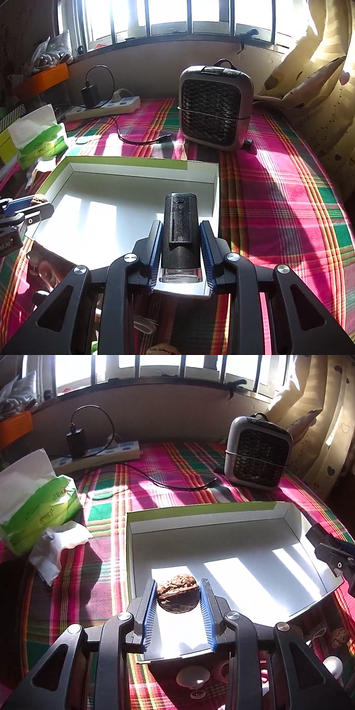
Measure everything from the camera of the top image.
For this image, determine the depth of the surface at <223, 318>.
It's about 106 millimeters away.

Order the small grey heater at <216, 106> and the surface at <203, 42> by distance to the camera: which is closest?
The small grey heater at <216, 106>, it seems.

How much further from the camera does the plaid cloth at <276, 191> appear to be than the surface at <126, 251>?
Approximately 50 millimeters.

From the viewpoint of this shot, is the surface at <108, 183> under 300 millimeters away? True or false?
True

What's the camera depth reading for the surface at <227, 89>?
About 197 millimeters from the camera.

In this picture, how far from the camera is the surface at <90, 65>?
Its depth is about 485 millimeters.

